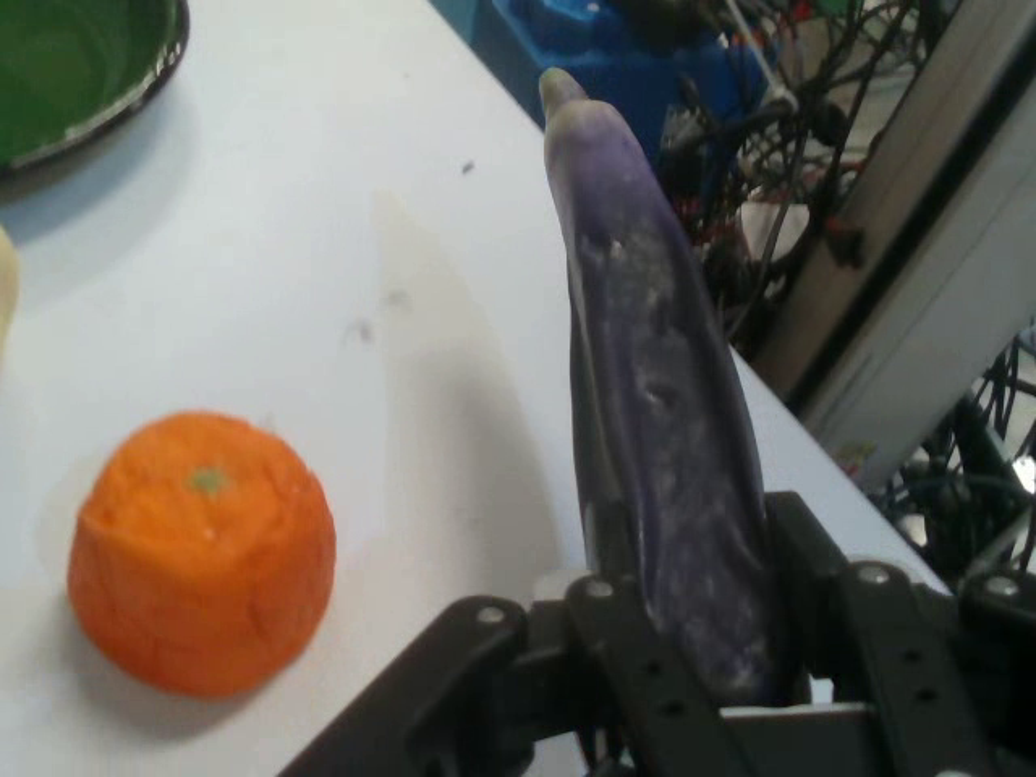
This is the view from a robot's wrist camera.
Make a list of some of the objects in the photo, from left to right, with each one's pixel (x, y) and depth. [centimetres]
green bowl: [72, 72], 38.3 cm
orange fruit: [203, 559], 21.4 cm
blue plastic box: [518, 41], 97.0 cm

